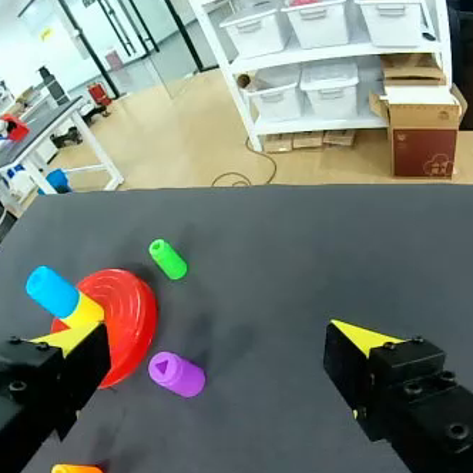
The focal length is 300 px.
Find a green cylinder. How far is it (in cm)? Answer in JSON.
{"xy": [163, 252], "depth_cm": 35.2}
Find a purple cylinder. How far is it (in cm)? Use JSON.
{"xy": [173, 372], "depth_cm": 23.8}
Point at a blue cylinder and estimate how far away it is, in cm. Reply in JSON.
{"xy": [49, 288], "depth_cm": 29.4}
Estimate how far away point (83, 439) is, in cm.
26.0
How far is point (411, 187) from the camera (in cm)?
33.8
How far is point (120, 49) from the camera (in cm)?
373.7
